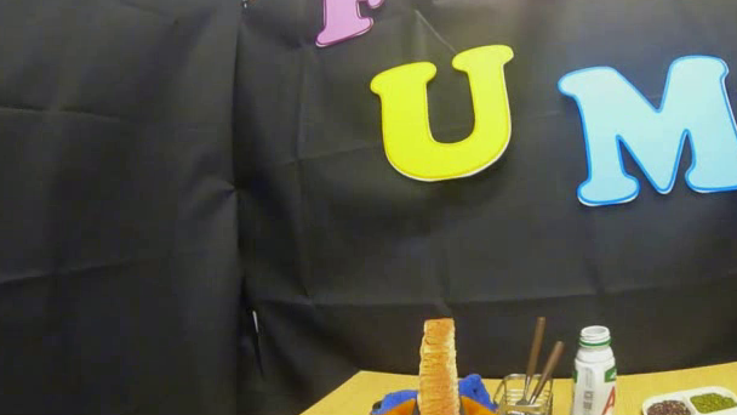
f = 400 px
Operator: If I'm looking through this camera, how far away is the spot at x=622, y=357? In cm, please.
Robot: 57cm
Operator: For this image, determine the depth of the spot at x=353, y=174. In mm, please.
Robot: 858mm
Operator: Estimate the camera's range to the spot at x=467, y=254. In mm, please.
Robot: 726mm
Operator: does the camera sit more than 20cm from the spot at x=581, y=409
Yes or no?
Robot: yes
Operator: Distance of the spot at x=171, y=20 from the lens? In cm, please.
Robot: 87cm
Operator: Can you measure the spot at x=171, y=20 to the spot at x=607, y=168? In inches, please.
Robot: 44in
